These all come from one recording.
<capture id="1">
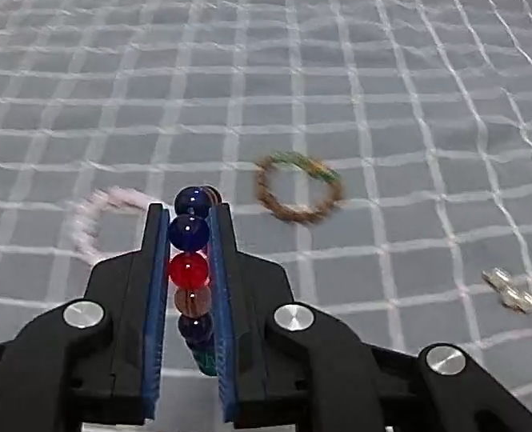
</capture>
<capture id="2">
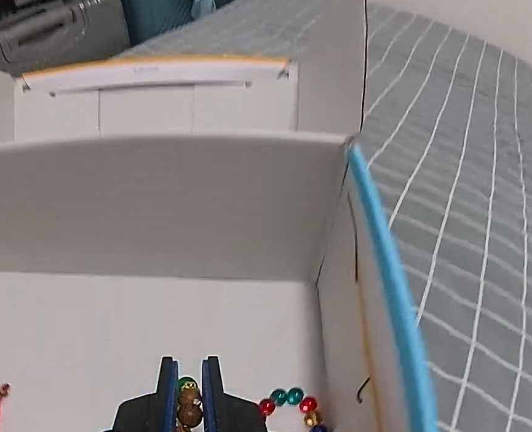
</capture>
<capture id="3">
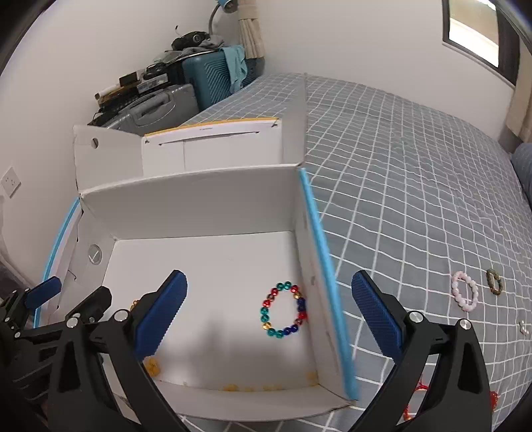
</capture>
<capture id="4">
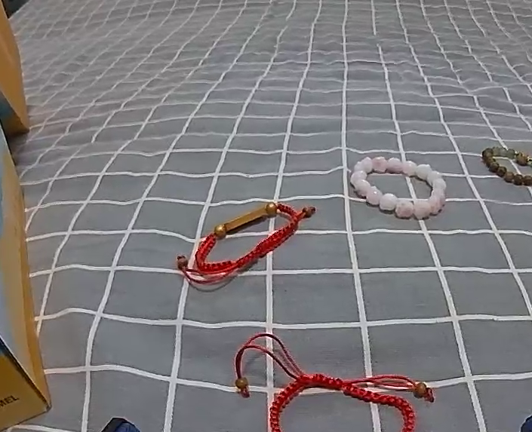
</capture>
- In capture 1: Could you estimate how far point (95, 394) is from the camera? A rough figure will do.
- approximately 7 cm
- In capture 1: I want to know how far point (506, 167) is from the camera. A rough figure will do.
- approximately 35 cm
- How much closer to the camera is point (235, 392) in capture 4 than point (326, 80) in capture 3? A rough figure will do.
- 62 cm
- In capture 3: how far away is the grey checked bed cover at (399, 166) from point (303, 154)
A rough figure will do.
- approximately 37 cm
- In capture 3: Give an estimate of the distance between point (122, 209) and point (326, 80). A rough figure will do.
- approximately 102 cm
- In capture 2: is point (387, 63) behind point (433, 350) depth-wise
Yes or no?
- yes
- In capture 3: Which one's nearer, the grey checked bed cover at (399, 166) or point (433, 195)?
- point (433, 195)
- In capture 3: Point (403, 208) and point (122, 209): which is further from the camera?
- point (403, 208)
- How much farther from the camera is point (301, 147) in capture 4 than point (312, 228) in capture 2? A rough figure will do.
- 15 cm
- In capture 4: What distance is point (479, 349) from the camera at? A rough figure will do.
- approximately 21 cm
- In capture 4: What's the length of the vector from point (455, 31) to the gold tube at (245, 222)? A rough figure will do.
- approximately 62 cm
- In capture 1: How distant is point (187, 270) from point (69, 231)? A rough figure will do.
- approximately 21 cm
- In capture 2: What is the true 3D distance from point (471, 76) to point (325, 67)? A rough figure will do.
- approximately 61 cm
